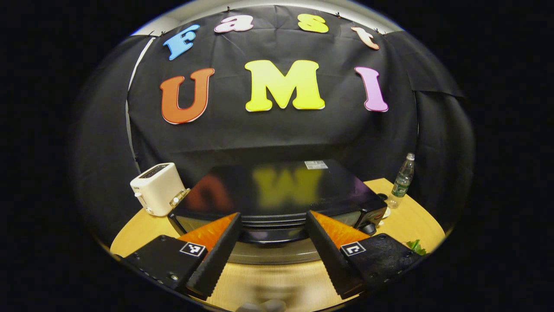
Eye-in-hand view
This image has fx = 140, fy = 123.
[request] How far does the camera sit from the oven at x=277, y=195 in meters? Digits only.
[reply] 0.203
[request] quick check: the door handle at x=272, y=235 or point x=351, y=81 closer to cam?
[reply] door handle at x=272, y=235
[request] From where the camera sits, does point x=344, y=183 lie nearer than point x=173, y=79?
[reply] yes
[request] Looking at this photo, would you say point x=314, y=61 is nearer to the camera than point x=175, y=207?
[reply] no
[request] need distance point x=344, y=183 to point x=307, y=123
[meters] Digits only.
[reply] 0.427
